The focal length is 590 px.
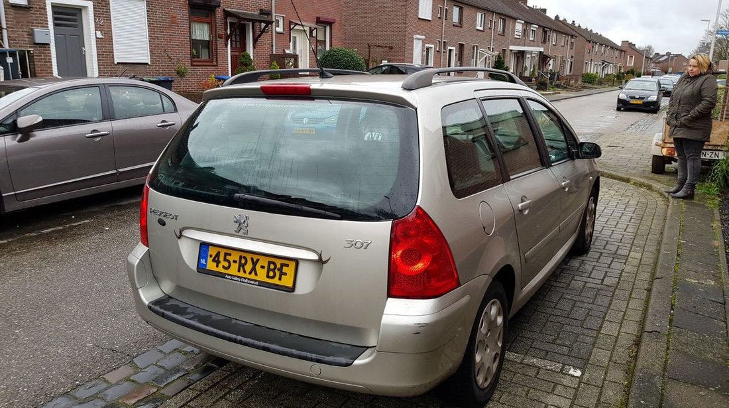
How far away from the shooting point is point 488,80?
3770 mm

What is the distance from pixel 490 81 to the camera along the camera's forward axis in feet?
12.3

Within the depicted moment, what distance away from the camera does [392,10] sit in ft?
110

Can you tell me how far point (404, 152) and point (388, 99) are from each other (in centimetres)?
30

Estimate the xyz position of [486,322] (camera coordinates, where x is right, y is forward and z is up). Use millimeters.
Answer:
(620, 3006, -601)

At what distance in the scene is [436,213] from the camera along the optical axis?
2.57m

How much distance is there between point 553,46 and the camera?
62.3m

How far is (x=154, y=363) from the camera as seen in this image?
139 inches

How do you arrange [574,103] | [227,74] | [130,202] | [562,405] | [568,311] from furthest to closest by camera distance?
[574,103], [227,74], [130,202], [568,311], [562,405]

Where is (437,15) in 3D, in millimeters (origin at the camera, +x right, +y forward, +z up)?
(4587, 36938, 11788)

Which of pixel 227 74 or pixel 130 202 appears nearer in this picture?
pixel 130 202

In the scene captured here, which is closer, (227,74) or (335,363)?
(335,363)

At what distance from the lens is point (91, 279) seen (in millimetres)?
4848

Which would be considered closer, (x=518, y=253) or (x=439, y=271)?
(x=439, y=271)

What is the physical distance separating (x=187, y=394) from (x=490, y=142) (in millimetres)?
2157

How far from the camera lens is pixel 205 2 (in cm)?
2045

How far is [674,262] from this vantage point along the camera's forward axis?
5.18 metres

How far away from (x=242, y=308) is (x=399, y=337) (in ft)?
2.69

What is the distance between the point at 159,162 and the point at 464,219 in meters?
1.73

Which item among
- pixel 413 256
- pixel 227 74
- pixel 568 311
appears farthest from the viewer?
pixel 227 74

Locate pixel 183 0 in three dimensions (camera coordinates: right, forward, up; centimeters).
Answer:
(-605, 1967, 676)

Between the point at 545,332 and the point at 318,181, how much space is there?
2205 mm

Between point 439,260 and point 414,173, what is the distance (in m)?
0.39
